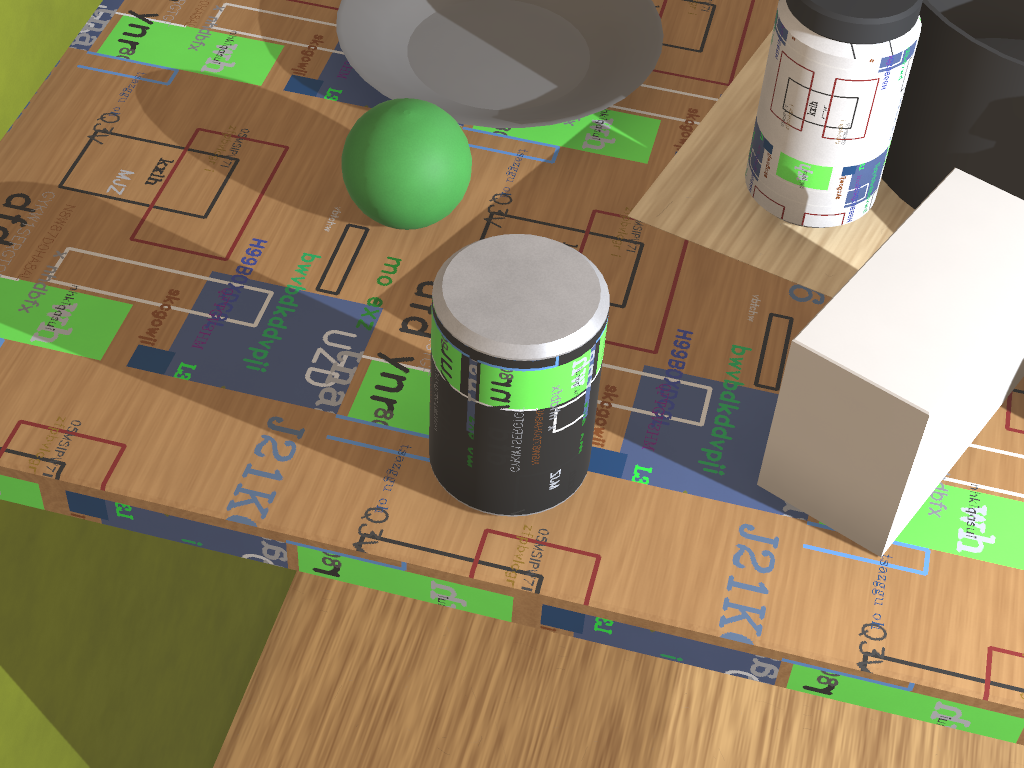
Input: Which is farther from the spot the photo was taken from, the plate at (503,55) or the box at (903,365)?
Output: the plate
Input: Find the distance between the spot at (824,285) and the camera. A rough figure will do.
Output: 88 cm
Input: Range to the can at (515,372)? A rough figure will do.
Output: 70 cm
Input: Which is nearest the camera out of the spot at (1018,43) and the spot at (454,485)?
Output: the spot at (454,485)
